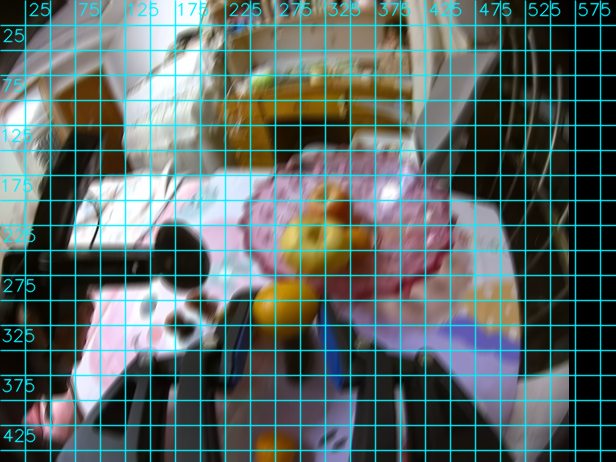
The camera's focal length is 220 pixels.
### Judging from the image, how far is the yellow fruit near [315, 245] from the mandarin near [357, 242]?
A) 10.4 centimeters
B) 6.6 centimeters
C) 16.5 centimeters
B) 6.6 centimeters

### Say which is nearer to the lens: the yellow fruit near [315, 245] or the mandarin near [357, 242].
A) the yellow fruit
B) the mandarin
A) the yellow fruit

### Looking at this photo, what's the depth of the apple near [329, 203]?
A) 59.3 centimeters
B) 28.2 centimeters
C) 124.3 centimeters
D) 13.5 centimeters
B) 28.2 centimeters

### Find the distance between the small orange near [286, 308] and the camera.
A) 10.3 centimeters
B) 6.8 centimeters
A) 10.3 centimeters

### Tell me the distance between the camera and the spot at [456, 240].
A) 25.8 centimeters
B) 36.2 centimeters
A) 25.8 centimeters

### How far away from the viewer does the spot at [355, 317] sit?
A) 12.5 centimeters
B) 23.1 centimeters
B) 23.1 centimeters

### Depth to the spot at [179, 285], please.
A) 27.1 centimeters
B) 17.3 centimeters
B) 17.3 centimeters

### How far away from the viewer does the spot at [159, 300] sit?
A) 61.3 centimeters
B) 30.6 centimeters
B) 30.6 centimeters

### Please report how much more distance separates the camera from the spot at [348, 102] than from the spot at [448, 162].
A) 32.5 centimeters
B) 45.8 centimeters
B) 45.8 centimeters

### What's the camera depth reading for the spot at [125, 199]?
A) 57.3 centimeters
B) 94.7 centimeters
B) 94.7 centimeters

